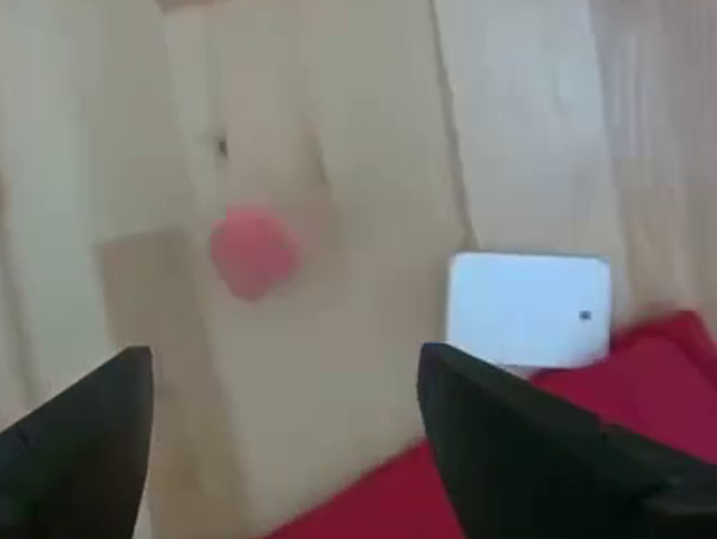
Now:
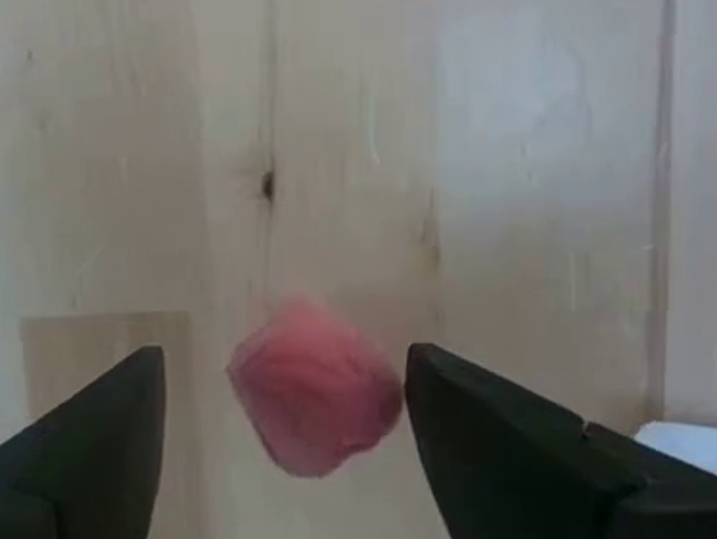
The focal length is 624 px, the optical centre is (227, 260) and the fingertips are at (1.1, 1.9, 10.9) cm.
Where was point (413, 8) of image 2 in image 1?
[290, 36]
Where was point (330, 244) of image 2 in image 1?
[260, 174]
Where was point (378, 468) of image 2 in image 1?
[295, 295]
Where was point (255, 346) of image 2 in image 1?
[220, 234]
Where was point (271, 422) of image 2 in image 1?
[231, 275]
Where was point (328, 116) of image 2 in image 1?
[251, 102]
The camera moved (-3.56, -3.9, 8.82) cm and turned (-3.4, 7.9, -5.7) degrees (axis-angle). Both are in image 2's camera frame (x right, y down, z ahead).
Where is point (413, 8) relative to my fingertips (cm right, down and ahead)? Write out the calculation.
Match in image 1: (290, 36)
Lens distortion: small
Corrected for the turn = (290, 36) rotated by (3.4, -7.9, 5.7) degrees = (228, -2)
Disparity in x = 228 - 413 = -185 px
Pixels from centre = 228 - 227 = 1 px
Depth = (focal length * move right - pixels from centre * move ahead) / disparity = (624 * (-3.56) - 1 * 8.82) / (-185) = (-2221.44 - 8.82) / (-185) = -2230.26 / (-185) = 12.1 cm
Right of the camera = (x - centre x) * depth / focal length = (413 - 227) * 12.1 / 624 = 3.6 cm
Down from the camera = (y - centre y) * depth / focal length = (8 - 260) * 12.1 / 624 = -4.9 cm
Offset = (right, down, depth) - fingertips = (3.6, -4.9, 12.1) - (1.1, 1.9, 10.9) = (2.5, -6.8, 1.2) cm
Would the fingertips close on that exact spot? no
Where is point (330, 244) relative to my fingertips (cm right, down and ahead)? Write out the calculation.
Match in image 1: (260, 174)
Lens distortion: small
Corrected for the turn = (260, 174) rotated by (3.4, -7.9, 5.7) degrees = (184, 135)
Disparity in x = 184 - 330 = -146 px
Pixels from centre = 184 - 227 = -43 px
Depth = (focal length * move right - pixels from centre * move ahead) / disparity = (624 * (-3.56) - (-43) * 8.82) / (-146) = (-2221.44 - (-379.26)) / (-146) = -1842.18 / (-146) = 12.6 cm
Right of the camera = (x - centre x) * depth / focal length = (330 - 227) * 12.6 / 624 = 2.1 cm
Down from the camera = (y - centre y) * depth / focal length = (244 - 260) * 12.6 / 624 = -0.3 cm
Offset = (right, down, depth) - fingertips = (2.1, -0.3, 12.6) - (1.1, 1.9, 10.9) = (1.0, -2.2, 1.7) cm
Would the fingertips close on that exact spot? no
